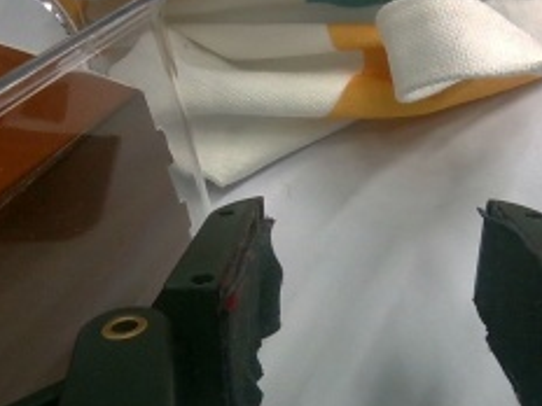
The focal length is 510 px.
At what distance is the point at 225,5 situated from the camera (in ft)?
0.53

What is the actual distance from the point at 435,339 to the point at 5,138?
10.4cm

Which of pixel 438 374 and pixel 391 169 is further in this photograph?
pixel 391 169

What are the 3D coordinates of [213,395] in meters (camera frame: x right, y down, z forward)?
(-0.008, 0.027, 0.072)

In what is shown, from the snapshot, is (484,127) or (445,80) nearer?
(445,80)

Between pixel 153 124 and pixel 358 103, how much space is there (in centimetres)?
7.0

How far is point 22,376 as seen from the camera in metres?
0.09

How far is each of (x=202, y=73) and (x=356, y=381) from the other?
97 millimetres

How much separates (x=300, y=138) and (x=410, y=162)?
0.125 feet

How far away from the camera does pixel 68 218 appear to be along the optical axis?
9.8 centimetres

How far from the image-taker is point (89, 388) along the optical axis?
0.06 metres

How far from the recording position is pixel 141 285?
0.401 feet

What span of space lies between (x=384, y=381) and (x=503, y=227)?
5.3cm

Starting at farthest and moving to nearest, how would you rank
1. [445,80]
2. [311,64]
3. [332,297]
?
[311,64], [332,297], [445,80]

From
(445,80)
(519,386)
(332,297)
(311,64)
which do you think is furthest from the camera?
(311,64)

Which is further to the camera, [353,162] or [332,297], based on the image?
[353,162]

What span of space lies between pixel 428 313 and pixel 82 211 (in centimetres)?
8.7

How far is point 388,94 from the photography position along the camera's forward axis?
15.5cm

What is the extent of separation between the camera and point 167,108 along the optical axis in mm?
109

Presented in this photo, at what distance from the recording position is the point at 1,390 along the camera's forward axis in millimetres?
93

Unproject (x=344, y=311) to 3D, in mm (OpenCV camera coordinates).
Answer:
(20, 29, 133)

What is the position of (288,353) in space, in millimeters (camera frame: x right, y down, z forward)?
(5, 38, 127)

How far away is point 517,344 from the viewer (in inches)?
3.18
